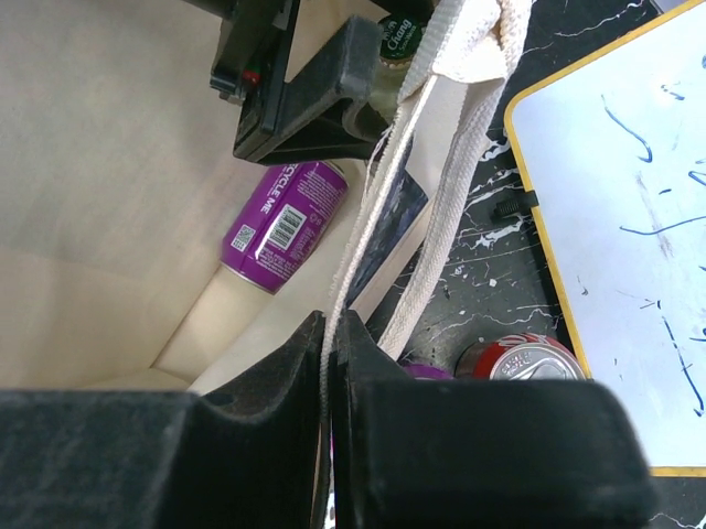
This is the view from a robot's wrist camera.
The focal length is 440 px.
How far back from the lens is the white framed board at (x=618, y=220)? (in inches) 12.1 in
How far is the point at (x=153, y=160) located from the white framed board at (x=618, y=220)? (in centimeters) 32.0 cm
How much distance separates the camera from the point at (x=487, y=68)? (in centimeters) 11.3 cm
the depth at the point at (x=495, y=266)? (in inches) 14.4 in
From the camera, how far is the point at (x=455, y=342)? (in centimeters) 36.0 cm
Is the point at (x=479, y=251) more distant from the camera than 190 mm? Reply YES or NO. YES
